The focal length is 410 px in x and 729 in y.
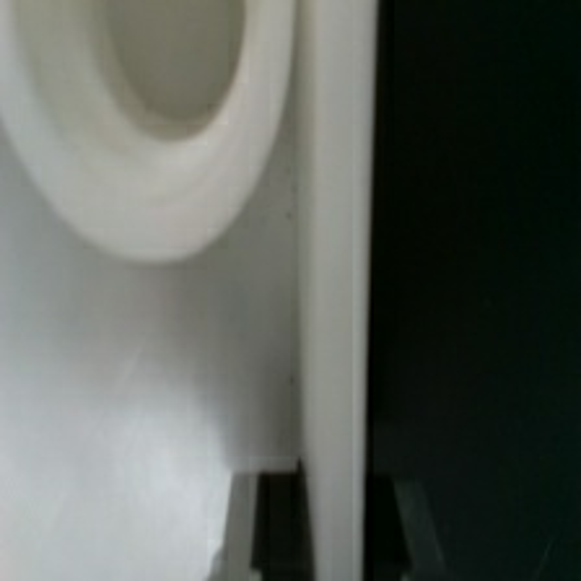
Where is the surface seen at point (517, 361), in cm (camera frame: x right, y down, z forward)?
(5.3, 1.0, 9.9)

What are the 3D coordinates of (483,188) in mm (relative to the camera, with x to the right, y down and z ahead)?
(41, -12, 90)

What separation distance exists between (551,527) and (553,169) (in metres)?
0.05

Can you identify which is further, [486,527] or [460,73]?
[486,527]

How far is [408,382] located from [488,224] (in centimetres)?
2.7

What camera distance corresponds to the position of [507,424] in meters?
0.10

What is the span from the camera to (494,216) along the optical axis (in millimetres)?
91

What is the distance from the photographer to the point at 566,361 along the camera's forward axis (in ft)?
0.33

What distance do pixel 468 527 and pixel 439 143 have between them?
0.06m

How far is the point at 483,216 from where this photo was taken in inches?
3.58

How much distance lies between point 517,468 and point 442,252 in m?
0.04

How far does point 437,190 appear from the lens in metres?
0.09

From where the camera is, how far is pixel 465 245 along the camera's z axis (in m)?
0.09

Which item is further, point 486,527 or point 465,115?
point 486,527

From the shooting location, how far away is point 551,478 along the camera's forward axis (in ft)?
0.35

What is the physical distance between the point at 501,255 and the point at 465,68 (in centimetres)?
2.6

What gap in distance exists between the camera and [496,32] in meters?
0.08

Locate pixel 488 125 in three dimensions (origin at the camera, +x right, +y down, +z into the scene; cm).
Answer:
(4.1, -1.9, 8.7)

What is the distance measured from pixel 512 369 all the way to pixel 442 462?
0.02 meters

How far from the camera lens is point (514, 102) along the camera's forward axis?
0.09 metres
